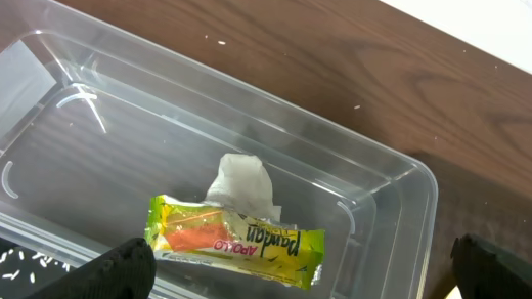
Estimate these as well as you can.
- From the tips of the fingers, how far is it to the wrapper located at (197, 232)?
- 17.5 cm.
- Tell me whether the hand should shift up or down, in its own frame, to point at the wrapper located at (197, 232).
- Down.
